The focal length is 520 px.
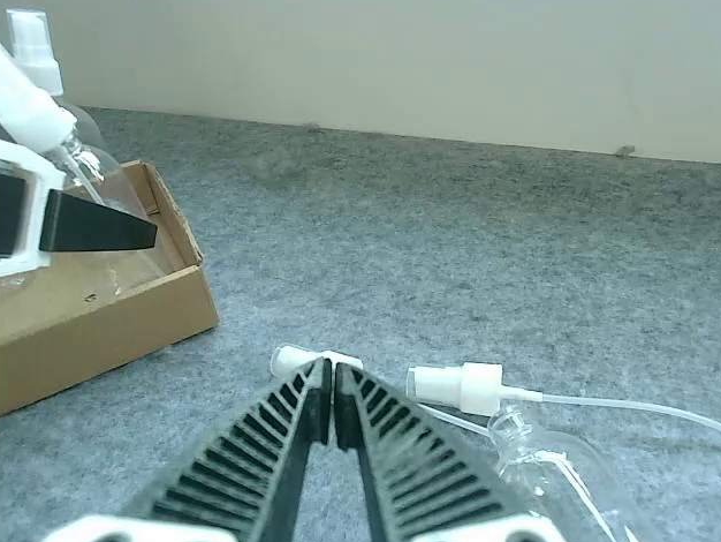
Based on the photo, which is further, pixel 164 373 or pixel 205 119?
pixel 205 119

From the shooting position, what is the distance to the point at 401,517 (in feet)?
0.262

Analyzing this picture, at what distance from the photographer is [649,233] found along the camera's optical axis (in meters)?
0.321

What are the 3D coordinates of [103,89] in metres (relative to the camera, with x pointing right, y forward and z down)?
(-0.271, 0.554, -0.191)

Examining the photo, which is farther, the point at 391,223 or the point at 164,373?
the point at 391,223

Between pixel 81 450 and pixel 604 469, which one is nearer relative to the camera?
pixel 604 469

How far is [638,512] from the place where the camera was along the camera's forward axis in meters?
0.192

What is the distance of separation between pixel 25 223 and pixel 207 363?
0.109m

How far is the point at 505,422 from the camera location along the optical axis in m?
0.226

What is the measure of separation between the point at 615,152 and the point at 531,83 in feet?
0.280

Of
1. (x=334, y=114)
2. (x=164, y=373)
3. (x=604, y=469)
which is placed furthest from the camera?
(x=334, y=114)

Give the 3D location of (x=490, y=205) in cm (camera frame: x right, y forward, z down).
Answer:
(9.0, 35.9, -4.5)

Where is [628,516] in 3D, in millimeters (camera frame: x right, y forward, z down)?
(100, 191, 91)

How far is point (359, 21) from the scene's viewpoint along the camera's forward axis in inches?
16.27

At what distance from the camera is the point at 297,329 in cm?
28.1

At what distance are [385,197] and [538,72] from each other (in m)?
0.149

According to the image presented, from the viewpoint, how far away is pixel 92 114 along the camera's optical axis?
0.554 metres

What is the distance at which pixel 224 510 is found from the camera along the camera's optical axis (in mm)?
81

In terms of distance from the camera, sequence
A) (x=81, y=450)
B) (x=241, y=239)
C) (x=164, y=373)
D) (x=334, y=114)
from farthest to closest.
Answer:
(x=334, y=114)
(x=241, y=239)
(x=164, y=373)
(x=81, y=450)

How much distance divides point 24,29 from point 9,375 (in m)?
0.172

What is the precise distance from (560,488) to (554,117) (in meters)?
0.295

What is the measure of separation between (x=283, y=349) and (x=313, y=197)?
166mm

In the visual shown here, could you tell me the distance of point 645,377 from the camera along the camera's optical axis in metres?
0.239
